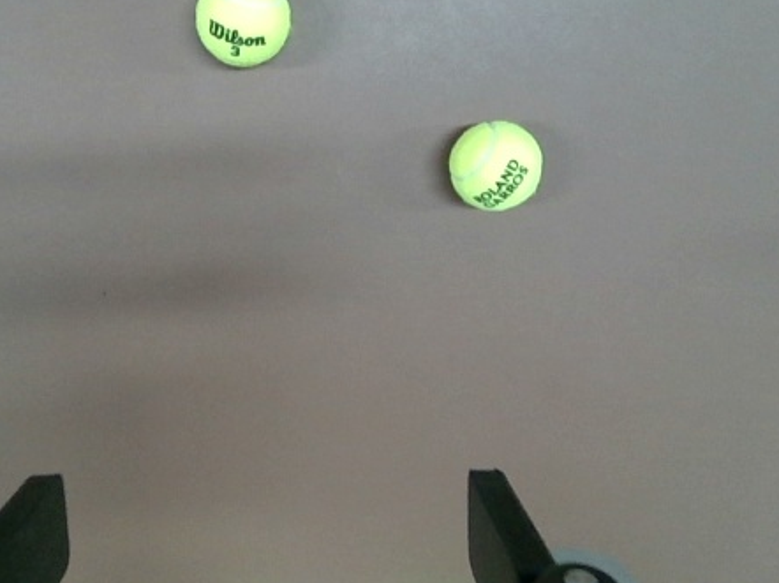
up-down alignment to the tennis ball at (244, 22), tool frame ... 0.170 meters up
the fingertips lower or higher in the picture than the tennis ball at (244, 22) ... lower
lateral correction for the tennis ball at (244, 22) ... 0.034 meters left
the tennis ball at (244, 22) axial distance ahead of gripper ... 0.328 meters
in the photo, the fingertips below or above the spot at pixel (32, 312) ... below
